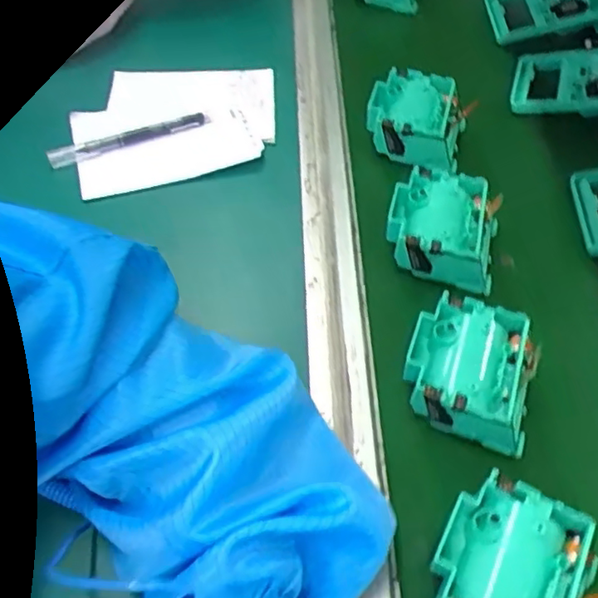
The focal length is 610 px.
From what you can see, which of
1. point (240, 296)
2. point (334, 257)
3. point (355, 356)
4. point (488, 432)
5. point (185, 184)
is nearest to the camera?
point (488, 432)

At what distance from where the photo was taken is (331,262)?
1.476ft

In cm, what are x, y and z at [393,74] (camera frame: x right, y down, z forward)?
(8.0, -19.1, 51.7)

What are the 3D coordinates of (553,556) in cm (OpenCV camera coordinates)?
(12.2, 12.4, 29.3)

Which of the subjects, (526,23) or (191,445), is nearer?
(191,445)

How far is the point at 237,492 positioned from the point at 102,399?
0.08m

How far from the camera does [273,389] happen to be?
323 mm

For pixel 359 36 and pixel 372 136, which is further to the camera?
pixel 359 36

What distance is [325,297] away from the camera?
429 millimetres

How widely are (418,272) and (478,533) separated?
18.6cm

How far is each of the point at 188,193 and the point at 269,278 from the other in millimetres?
102

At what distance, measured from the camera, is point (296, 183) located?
0.51m

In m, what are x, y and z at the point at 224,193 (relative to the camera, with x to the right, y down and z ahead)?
(-0.061, -0.087, 0.502)

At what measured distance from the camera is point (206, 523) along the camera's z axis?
0.26 metres

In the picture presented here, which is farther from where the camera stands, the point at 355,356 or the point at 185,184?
the point at 185,184

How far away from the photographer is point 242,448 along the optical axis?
0.950 ft

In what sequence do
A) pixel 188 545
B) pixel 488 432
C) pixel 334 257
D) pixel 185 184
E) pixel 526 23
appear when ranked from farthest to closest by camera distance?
pixel 526 23, pixel 185 184, pixel 334 257, pixel 488 432, pixel 188 545

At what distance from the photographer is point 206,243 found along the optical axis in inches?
20.83

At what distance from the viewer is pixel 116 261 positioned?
11.71 inches

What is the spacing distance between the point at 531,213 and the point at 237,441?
37.4 cm

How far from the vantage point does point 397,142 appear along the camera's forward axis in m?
0.50

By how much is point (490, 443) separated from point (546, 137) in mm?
335

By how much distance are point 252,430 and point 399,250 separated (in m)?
0.18
